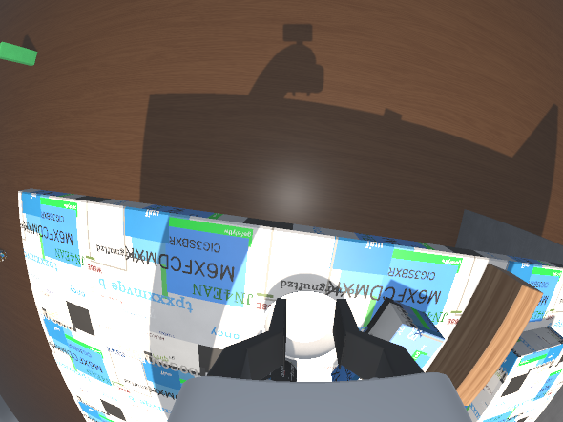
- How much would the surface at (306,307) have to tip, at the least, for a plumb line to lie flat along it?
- 90 degrees
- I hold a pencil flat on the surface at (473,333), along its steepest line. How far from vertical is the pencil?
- 0 degrees
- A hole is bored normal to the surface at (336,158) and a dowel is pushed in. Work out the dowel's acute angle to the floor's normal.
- 0 degrees
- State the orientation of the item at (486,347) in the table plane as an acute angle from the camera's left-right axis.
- 73 degrees
